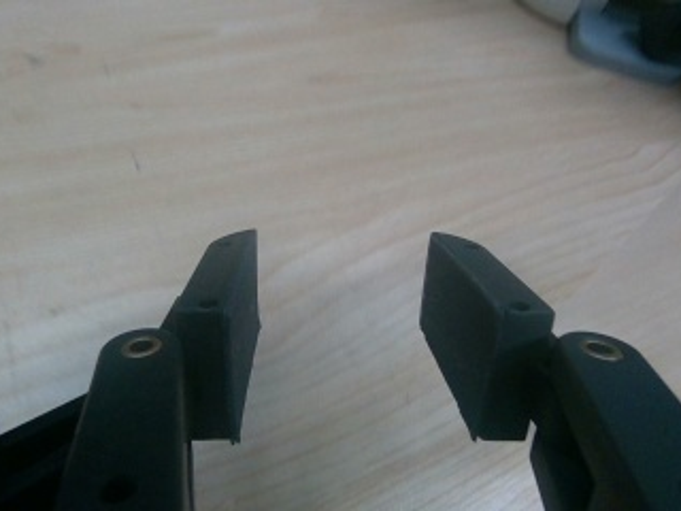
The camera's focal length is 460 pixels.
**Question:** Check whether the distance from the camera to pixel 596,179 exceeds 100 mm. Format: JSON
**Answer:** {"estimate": true}

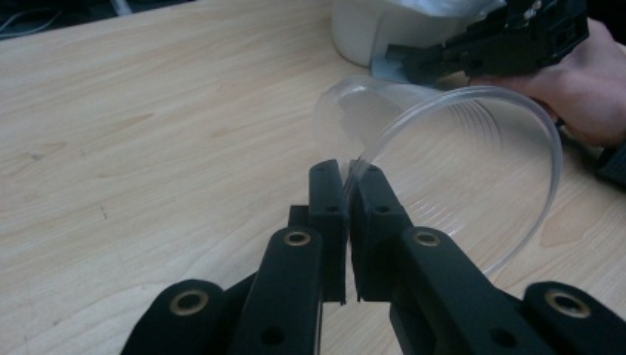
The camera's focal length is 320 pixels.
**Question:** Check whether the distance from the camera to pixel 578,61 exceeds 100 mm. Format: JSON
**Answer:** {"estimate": true}

